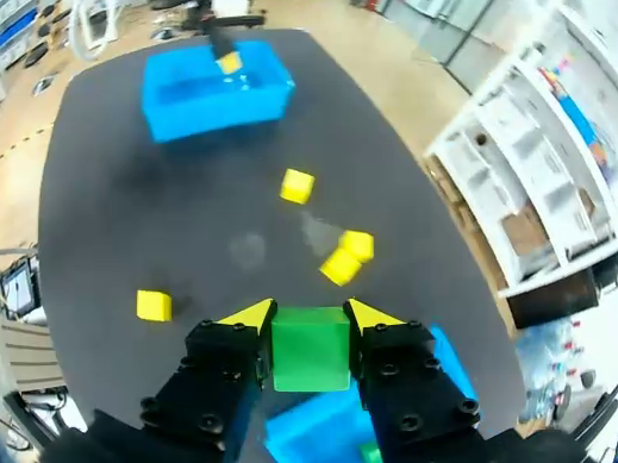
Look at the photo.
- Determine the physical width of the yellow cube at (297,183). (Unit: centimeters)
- ~3.9 centimeters
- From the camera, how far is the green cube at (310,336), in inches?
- ~3.7 inches
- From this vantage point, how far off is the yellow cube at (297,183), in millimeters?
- ~328 millimeters
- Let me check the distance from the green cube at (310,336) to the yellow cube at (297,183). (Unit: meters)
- ~0.252 meters
